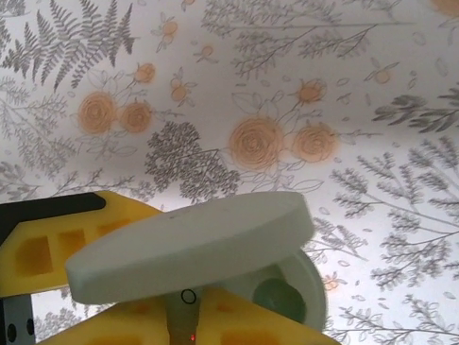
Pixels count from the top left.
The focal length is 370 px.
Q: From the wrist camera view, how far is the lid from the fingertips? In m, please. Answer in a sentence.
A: The gap between the jaw tips and the lid is about 0.030 m.
